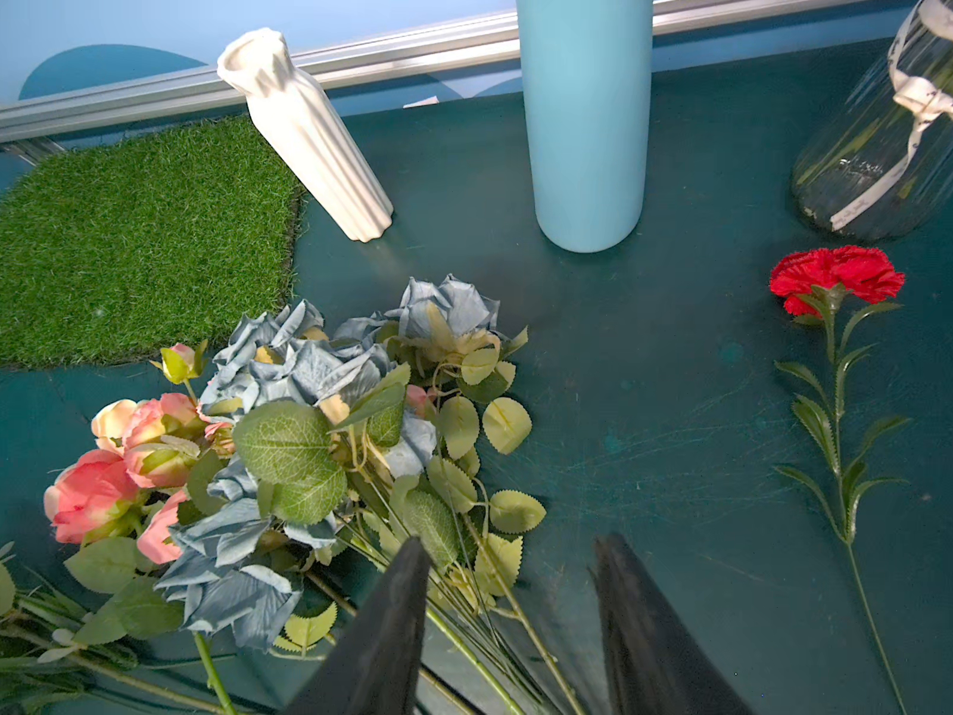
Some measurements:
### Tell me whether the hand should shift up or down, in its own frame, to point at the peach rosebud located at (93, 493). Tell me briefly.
Shift down.

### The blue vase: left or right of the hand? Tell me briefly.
Right, no doubt.

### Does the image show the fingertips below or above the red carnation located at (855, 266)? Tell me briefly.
In the image, the fingertips are below the red carnation located at (855, 266).

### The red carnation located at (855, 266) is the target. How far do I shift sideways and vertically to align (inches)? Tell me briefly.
9.5 inches right and 0.2 inches up in the gripper frame.

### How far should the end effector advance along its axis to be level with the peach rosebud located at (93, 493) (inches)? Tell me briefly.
The peach rosebud located at (93, 493) is 6.9 inches ahead.

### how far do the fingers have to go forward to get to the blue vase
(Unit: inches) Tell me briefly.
8.0 inches or so.

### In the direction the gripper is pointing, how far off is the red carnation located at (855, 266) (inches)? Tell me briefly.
8.1 inches forward.

